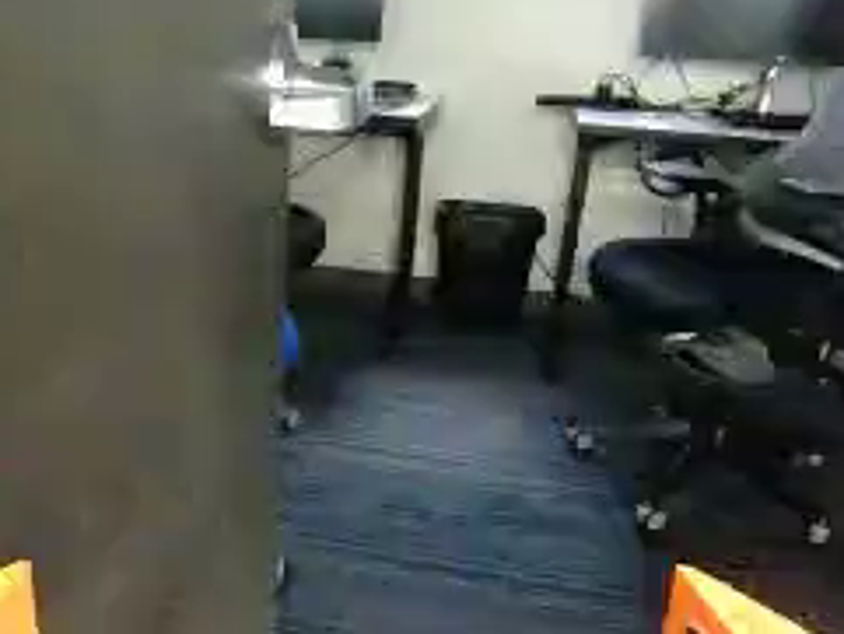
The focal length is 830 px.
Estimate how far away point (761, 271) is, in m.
1.83
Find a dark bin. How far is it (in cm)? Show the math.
Pixel: (488, 239)
Endpoints: (439, 264), (530, 264)
Size in pixels = 530 - 439 = 91 px
Physical size ~ 31.0 cm
Depth = focal length * physical size / size in pixels = 830 * 31.0 / 91 = 282.7 cm
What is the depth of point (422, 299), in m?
3.15
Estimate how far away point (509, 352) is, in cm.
277.4
